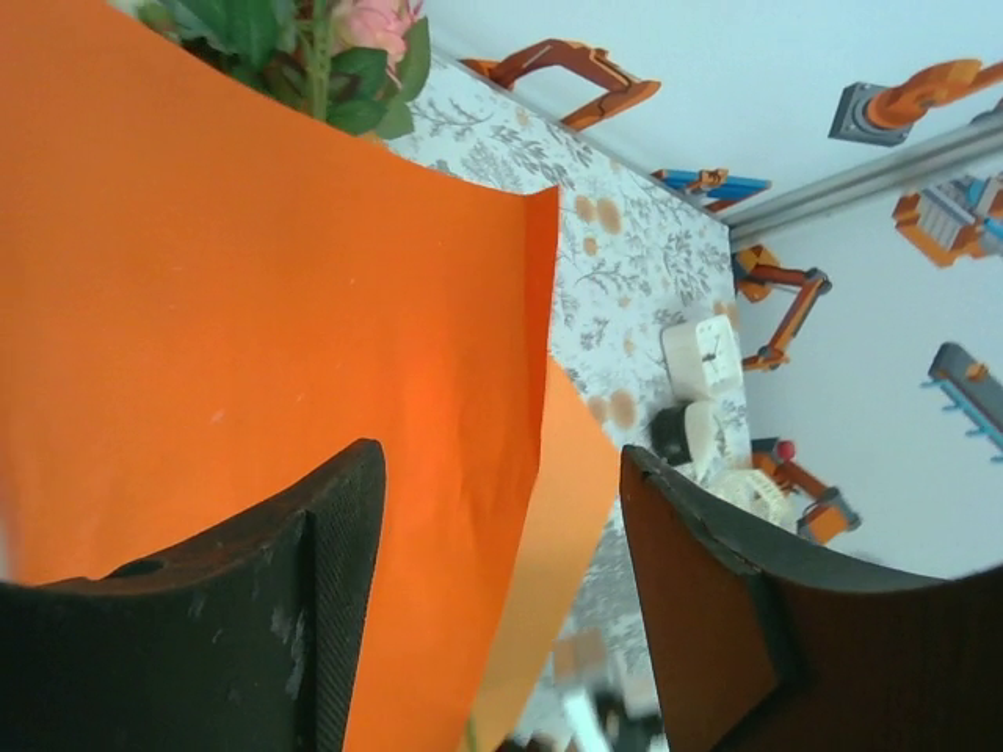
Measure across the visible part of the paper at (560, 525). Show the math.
True size ≈ 25.5 cm
Edge pixels: (519, 716), (587, 407)
Size in the image = sqrt((587 - 519)^2 + (716 - 407)^2) = 316 px
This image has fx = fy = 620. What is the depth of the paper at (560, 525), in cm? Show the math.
Distance = focal length * true size / size in the image = 620 * 25.5 / 316 = 50.0 cm
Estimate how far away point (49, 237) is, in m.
0.23
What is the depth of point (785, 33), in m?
0.54
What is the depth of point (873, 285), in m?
0.74
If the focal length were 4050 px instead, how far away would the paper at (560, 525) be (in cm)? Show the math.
Distance = focal length * true size / size in the image = 4050 * 25.5 / 316 = 326.8 cm
